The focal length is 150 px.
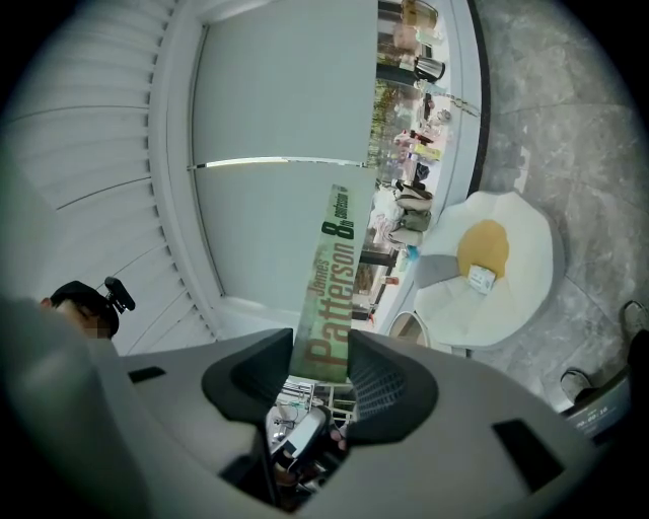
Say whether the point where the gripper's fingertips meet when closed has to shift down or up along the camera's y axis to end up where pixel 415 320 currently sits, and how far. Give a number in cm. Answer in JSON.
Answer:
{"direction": "down", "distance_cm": 40.3}

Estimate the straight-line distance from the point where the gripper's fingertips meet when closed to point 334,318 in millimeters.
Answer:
16

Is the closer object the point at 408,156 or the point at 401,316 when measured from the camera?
the point at 408,156

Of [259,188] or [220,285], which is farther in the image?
[220,285]

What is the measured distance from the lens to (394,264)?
143.3cm

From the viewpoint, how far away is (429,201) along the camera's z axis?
89.3cm

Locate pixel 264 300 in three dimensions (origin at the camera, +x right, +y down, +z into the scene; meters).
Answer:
(-0.784, 0.593, 1.907)

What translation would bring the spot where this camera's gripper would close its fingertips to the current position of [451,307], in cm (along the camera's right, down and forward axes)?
(71.8, 23.4, 57.0)

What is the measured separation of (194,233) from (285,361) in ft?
6.936

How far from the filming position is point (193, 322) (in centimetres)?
186.6

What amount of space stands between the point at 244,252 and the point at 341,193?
1627 millimetres

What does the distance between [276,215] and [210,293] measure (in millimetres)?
1594

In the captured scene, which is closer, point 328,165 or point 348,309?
point 348,309

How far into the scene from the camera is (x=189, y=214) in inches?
54.17

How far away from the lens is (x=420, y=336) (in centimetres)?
86.3

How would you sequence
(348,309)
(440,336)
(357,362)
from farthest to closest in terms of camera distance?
(440,336) > (348,309) > (357,362)

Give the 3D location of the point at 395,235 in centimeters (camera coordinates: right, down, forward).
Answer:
(53.9, -15.1, 106.7)

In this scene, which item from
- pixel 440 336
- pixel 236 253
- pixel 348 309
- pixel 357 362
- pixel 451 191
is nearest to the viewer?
pixel 357 362

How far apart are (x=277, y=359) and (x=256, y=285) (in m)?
1.902

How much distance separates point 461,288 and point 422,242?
437mm

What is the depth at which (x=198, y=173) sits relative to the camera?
3.701 ft

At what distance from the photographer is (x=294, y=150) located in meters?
1.017

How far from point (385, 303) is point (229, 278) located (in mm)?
1896

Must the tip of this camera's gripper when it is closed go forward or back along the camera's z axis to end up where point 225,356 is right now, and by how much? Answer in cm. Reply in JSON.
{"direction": "back", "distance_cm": 5.0}

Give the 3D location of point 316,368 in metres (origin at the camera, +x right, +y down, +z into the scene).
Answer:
(-0.005, 0.079, 0.093)

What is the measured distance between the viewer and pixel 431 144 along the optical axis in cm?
80.6

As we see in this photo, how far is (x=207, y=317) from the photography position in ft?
6.647
